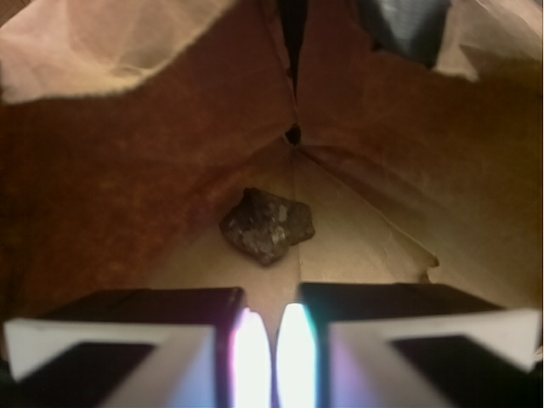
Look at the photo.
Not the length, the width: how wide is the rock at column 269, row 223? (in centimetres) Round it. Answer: 3 centimetres
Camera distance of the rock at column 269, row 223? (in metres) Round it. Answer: 0.13 metres
